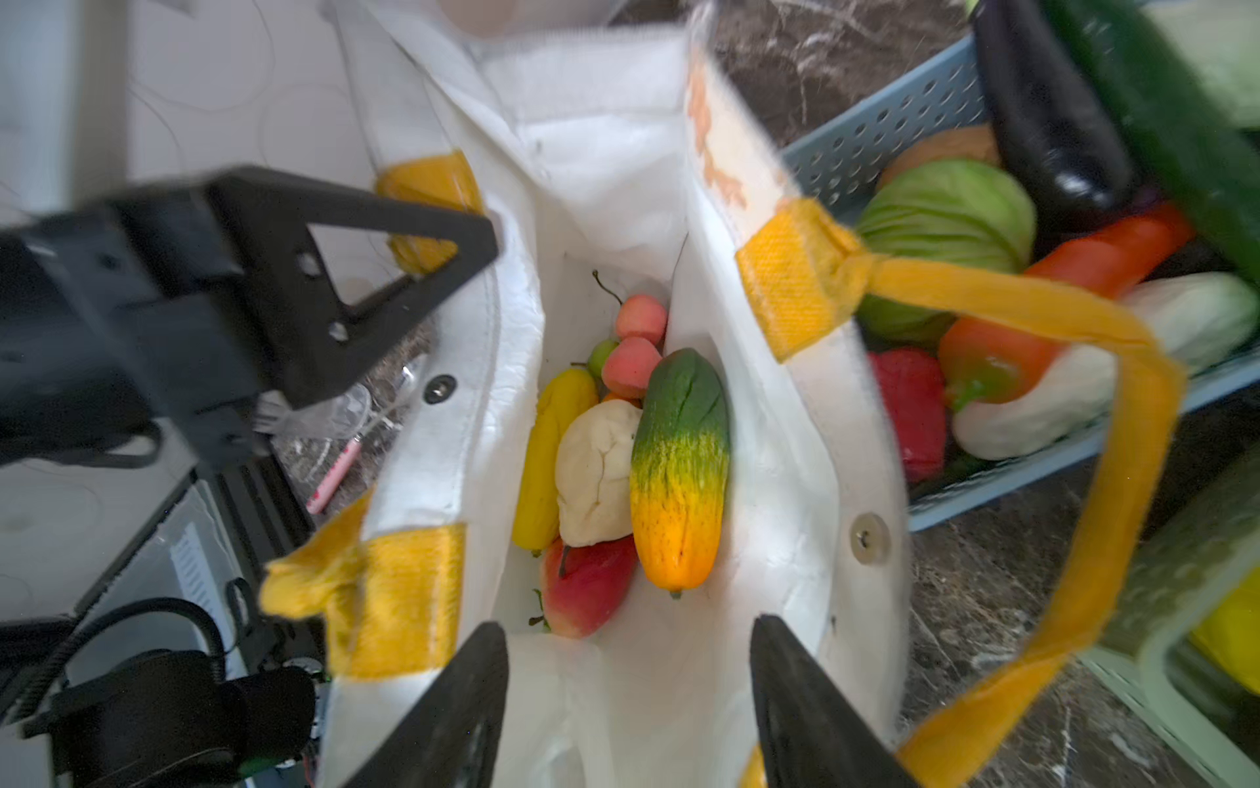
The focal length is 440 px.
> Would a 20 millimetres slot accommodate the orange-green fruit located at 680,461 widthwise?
no
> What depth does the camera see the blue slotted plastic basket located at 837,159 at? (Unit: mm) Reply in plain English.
The range from the camera to the blue slotted plastic basket located at 837,159 is 295 millimetres.
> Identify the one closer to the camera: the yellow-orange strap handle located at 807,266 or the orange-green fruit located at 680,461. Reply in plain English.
Between the orange-green fruit located at 680,461 and the yellow-orange strap handle located at 807,266, the nearer to the camera turns out to be the yellow-orange strap handle.
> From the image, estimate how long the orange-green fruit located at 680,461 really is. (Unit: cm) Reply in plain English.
The length of the orange-green fruit located at 680,461 is about 11.8 centimetres.
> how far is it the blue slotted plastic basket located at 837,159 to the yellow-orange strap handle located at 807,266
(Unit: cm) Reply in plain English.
The blue slotted plastic basket located at 837,159 and the yellow-orange strap handle located at 807,266 sit about 21.4 centimetres from each other.
